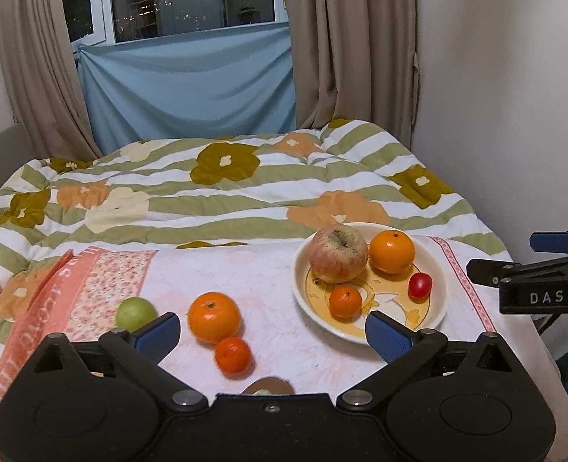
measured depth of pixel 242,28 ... 1179 mm.
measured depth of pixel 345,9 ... 958 mm.
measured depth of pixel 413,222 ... 751 mm.
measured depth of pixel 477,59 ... 770 mm.
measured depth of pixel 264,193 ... 872 mm.
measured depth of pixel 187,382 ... 254 mm.
